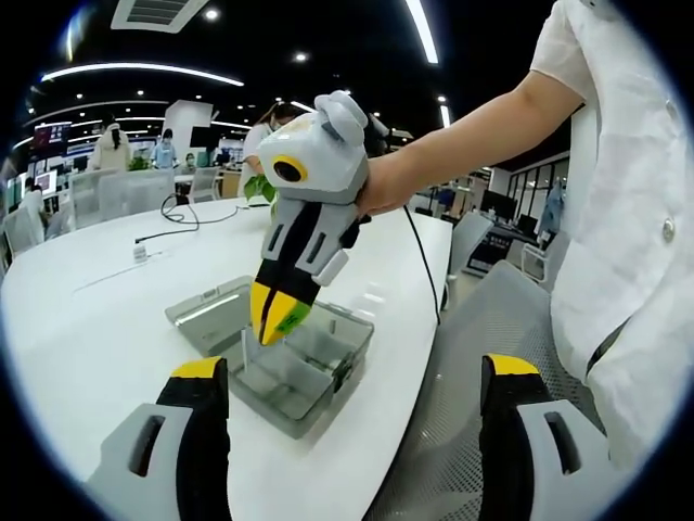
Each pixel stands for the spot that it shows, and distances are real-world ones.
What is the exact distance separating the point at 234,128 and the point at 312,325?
6205mm

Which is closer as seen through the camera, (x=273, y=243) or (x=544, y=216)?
(x=273, y=243)

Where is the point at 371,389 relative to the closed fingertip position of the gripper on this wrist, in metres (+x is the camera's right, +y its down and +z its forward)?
(0.018, 0.091, 0.118)

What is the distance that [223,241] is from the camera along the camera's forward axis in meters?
0.566

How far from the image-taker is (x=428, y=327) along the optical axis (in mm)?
369

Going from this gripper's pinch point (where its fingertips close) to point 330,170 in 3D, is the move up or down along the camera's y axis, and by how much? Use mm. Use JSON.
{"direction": "up", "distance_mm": 120}

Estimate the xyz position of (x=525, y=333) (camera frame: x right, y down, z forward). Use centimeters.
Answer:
(18.1, 7.8, 18.0)

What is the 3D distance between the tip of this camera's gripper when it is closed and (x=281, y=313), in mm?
76

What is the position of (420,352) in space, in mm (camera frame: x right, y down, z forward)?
(99, 136, 305)

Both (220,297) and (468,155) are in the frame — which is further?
(220,297)

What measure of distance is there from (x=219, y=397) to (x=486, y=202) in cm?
365.2

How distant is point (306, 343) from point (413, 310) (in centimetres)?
21.7

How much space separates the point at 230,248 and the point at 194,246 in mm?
104

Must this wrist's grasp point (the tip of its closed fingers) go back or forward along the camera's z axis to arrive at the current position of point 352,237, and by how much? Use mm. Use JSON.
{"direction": "forward", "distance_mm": 74}

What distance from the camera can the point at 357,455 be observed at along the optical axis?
0.497ft

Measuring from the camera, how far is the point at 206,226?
0.667 metres

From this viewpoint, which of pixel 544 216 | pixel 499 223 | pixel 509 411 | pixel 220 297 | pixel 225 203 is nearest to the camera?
pixel 509 411

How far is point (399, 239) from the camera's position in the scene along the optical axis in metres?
0.894

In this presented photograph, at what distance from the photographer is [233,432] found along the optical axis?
144 millimetres

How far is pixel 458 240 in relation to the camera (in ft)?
4.236

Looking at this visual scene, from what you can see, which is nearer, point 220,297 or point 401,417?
point 401,417

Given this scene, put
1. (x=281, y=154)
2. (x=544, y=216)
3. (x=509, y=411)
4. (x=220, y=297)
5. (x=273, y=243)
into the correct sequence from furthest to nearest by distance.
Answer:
(x=544, y=216) → (x=220, y=297) → (x=273, y=243) → (x=281, y=154) → (x=509, y=411)

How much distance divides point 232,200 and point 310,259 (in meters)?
1.241

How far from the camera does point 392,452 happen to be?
157mm

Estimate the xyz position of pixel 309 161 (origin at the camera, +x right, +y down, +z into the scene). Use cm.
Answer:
(-2.9, -6.6, 14.2)

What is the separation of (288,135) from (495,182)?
6.654 metres

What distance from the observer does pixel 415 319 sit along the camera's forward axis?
1.261 feet
